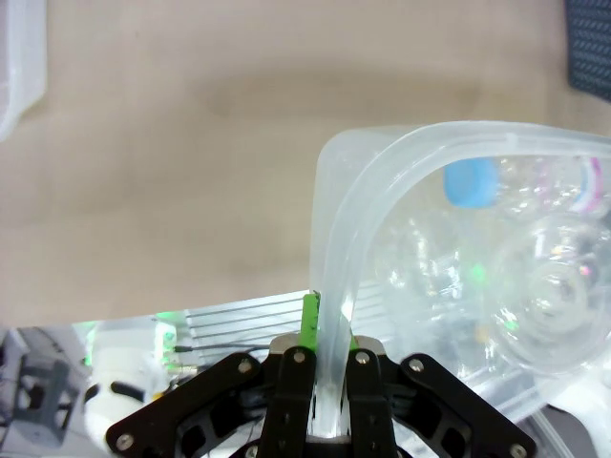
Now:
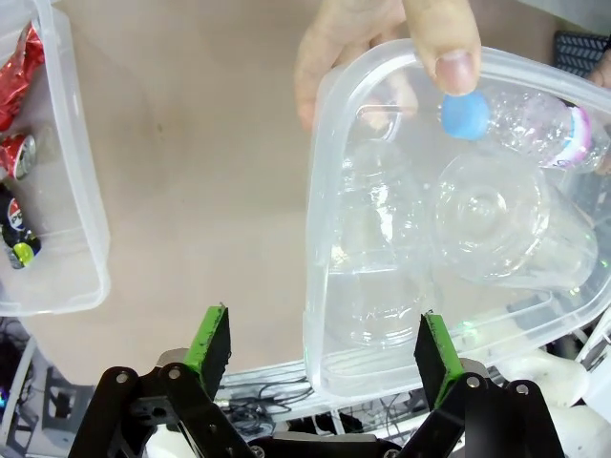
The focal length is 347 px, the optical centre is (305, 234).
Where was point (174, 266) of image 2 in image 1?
[118, 130]
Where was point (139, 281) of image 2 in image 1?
[75, 156]
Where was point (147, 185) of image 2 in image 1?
[98, 18]
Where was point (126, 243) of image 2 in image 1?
[64, 99]
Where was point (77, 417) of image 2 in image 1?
[50, 409]
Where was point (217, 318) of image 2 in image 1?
on the gripper
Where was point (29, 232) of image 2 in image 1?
out of view
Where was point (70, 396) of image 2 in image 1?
[43, 387]
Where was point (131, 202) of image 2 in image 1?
[76, 42]
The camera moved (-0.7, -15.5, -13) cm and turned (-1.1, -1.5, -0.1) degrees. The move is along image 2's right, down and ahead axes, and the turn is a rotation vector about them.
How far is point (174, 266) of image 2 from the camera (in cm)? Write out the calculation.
Same point in image 1: (118, 130)
Lens distortion: too large to triangulate
Estimated depth ≈ 43.9 cm
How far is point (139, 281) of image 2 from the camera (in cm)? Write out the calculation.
Same point in image 1: (75, 156)
Lens distortion: too large to triangulate
Estimated depth ≈ 43.9 cm
